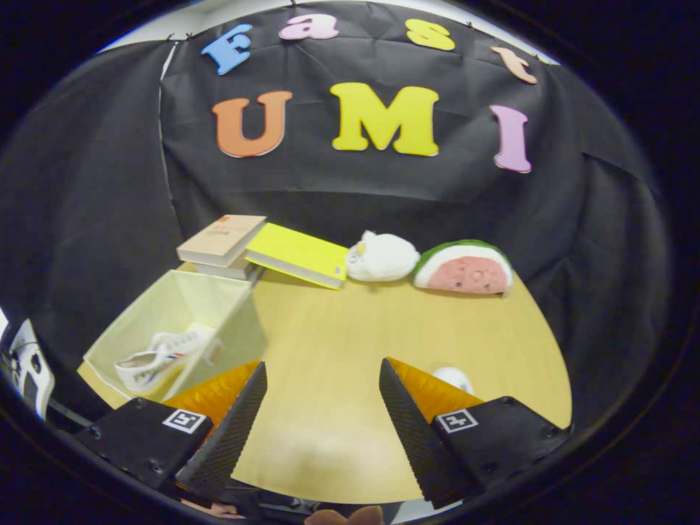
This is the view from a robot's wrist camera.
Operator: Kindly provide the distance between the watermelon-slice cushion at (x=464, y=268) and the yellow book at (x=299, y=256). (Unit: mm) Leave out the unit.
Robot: 419
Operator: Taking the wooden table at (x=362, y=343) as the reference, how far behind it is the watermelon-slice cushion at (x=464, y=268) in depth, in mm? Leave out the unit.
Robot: 104
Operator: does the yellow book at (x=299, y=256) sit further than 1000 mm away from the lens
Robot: nope
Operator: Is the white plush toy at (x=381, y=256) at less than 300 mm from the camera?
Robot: nope
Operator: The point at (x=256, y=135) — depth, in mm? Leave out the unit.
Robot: 685
